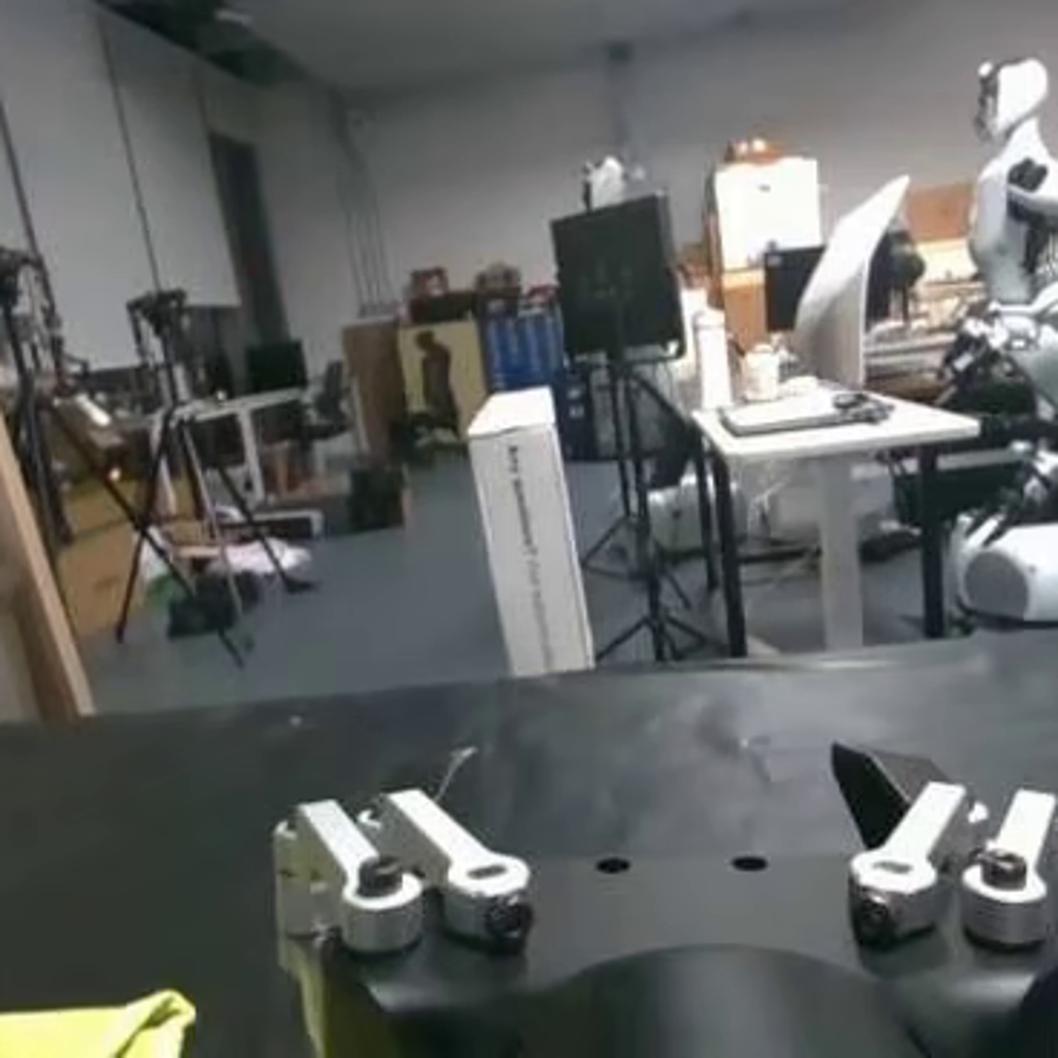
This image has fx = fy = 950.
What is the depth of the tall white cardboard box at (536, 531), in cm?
125.9
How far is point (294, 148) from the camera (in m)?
6.885
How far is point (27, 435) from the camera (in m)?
2.757
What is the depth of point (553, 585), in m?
1.269
